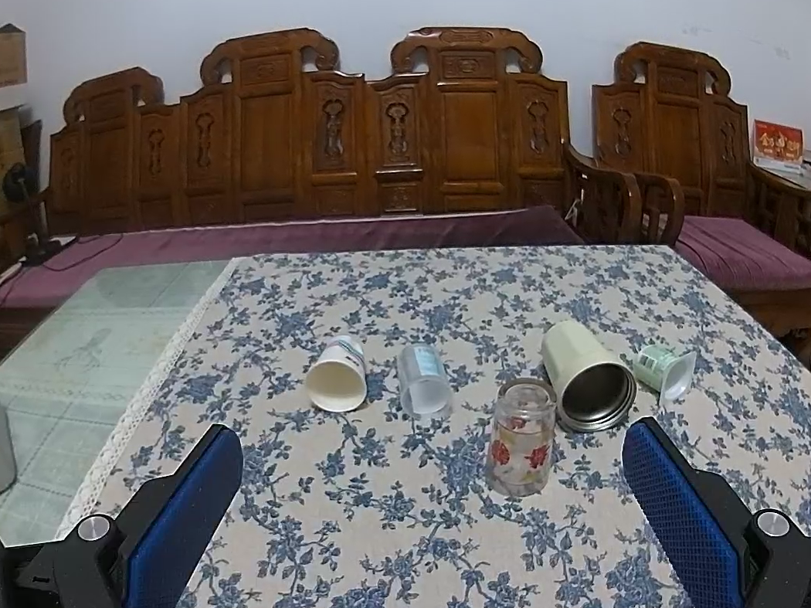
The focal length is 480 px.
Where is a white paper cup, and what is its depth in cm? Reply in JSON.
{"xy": [338, 375], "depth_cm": 52.5}
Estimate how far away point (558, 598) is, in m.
0.318
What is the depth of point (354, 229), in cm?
145.6
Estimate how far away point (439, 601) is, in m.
0.321
